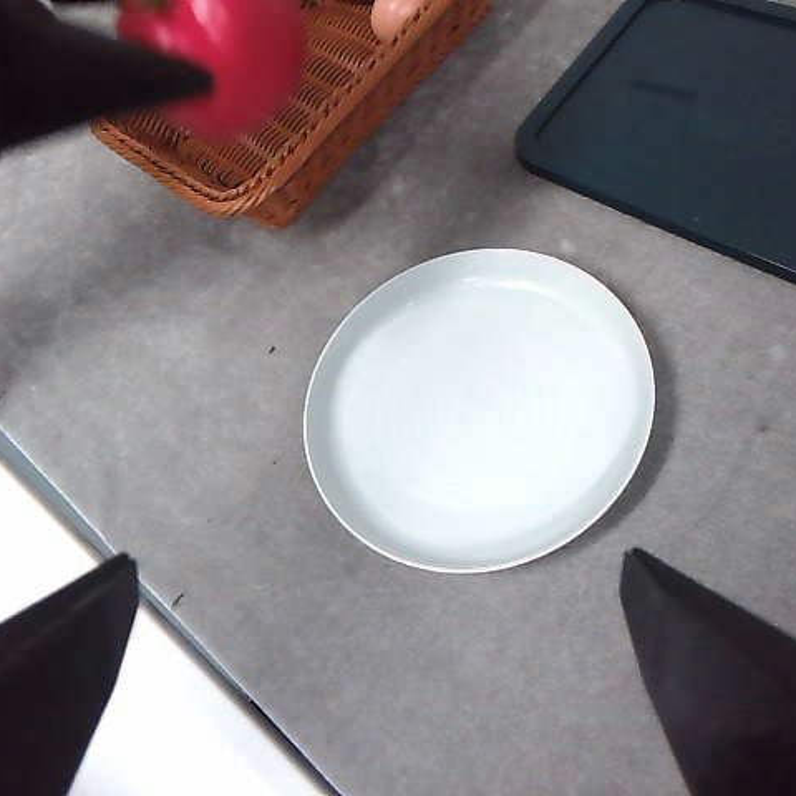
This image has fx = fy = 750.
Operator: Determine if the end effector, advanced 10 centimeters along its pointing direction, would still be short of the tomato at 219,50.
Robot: yes
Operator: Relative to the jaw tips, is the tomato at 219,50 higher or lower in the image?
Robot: higher
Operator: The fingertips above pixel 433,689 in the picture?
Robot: yes
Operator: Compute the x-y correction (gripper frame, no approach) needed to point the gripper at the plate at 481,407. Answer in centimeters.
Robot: right: 5.5 centimeters / down: 7.9 centimeters
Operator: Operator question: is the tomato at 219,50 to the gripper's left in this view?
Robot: yes
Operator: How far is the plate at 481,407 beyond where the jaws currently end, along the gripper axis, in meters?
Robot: ~0.269 meters
